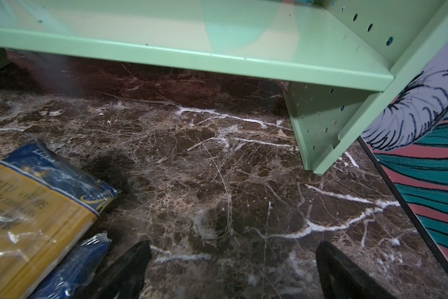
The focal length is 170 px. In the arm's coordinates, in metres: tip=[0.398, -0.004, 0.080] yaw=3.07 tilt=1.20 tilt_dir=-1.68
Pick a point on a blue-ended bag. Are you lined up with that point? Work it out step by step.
Blue-ended bag: pixel (47, 193)
Spot straight below the gripper: (222, 272)
Error right in the image ≈ -0.133 m
Error up in the image ≈ 0.038 m
Image right, in the arm's axes = (cos(yaw), sin(yaw)) = (cos(3.07), sin(3.07)) = (-0.997, 0.072)
Image up, in the arm's axes = (-sin(yaw), cos(yaw)) = (-0.072, -0.997)
Move = error right · image right + error up · image up = -0.133 · (-0.997, 0.072) + 0.038 · (-0.072, -0.997) = (0.130, -0.047) m
Goal = tip + move = (0.398, -0.004) + (0.130, -0.047) = (0.528, -0.051) m
Length of the move = √(0.130² + (-0.047)²) = 0.138 m
Lined up (within 0.02 m)? 0.138 ≥ 0.02, so no
